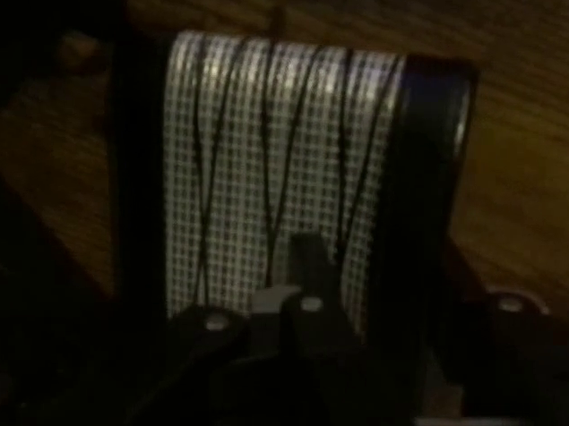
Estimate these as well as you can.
The camera's distance to the spot at pixel column 80, row 39 is greater than its distance to the wallet at column 252, row 160 by four centimetres.
Judging by eye, the spot at pixel column 539, row 362 is ten centimetres from the camera.
Measured from the camera, the spot at pixel column 198, row 173 is sixteen centimetres away.
The distance of the spot at pixel column 228, row 297 from the wallet at column 252, row 160 is about four centimetres.
The z-distance from the camera to the spot at pixel column 440, row 158 is fifteen centimetres.
Looking through the camera, the spot at pixel column 228, row 297 is about seventeen centimetres away.
The estimated depth of the spot at pixel column 272, row 239 from the camera is sixteen centimetres.
From the lens, the spot at pixel column 499, row 173 is about eighteen centimetres away.
